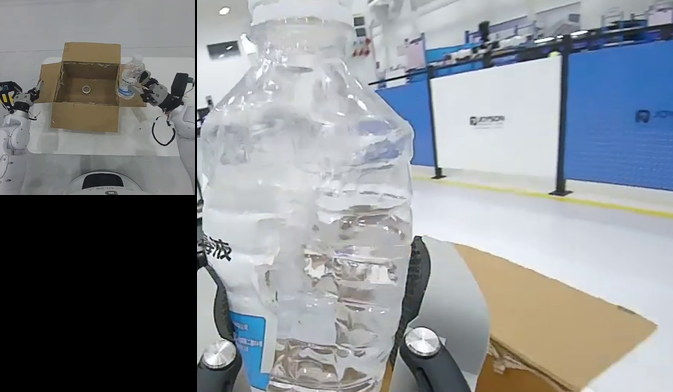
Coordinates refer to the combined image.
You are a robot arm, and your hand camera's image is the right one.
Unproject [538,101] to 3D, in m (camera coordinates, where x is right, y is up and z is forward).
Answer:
(0.781, 0.734, 3.244)

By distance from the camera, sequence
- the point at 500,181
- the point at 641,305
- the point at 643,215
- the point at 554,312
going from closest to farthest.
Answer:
1. the point at 554,312
2. the point at 641,305
3. the point at 643,215
4. the point at 500,181

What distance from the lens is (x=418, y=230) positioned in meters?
2.69

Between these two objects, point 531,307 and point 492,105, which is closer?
point 531,307

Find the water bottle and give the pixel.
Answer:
[309, 235]

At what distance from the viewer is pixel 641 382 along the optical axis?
1.29m

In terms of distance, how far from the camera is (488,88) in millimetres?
3538

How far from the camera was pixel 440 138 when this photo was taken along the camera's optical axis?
4.10 metres

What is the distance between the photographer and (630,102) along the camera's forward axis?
279.8 cm

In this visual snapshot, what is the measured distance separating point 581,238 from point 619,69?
120.0 cm

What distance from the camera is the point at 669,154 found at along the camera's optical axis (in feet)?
8.87

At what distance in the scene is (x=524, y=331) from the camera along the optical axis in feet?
1.22

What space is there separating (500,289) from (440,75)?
12.038 feet

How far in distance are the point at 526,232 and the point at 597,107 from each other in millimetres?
1103

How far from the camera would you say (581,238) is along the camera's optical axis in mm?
2388

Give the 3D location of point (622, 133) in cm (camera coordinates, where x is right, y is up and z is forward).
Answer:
(126.4, 41.5, 287.4)

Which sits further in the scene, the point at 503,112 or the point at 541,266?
the point at 503,112

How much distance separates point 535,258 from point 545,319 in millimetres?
1847
